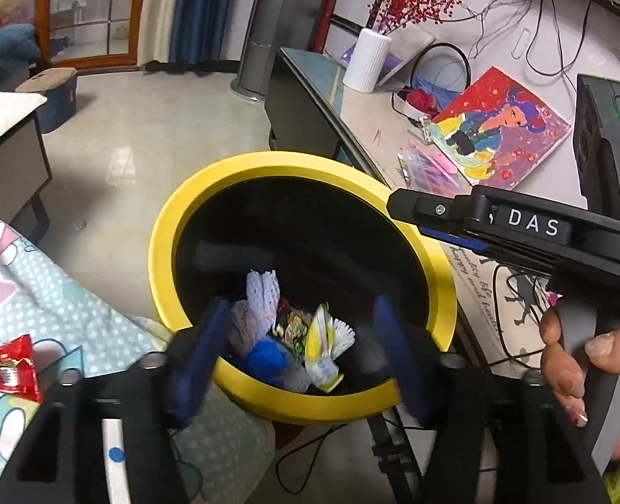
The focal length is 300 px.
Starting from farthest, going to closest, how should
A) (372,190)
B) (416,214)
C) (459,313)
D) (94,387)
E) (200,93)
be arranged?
(200,93)
(459,313)
(372,190)
(416,214)
(94,387)

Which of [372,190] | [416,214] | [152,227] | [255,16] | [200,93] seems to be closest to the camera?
[416,214]

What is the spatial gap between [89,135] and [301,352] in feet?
4.214

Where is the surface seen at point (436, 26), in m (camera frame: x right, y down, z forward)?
(0.424, -0.723, 0.704)

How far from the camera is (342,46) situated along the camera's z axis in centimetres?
127.6

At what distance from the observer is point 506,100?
1.814 ft

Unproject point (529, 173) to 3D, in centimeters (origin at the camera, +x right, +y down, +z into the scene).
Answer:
(53.2, -17.6, 56.1)

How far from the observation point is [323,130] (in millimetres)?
678

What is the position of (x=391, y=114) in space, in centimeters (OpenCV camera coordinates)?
(22.8, -37.3, 73.9)

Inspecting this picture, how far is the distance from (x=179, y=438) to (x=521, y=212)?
0.157 meters

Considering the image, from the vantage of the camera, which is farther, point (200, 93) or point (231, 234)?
point (200, 93)

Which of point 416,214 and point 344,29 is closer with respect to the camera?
point 416,214

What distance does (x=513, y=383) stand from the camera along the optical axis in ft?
0.221

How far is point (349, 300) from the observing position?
0.413 m

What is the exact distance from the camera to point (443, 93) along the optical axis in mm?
738

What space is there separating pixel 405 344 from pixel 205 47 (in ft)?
6.428

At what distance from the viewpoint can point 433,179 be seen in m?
0.511

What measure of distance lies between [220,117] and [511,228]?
1464 mm

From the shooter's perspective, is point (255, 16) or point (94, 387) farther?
point (255, 16)

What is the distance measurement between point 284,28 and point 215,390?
165.1 centimetres

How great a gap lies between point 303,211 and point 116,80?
5.911ft

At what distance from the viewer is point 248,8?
4.480ft

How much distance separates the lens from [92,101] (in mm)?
1135
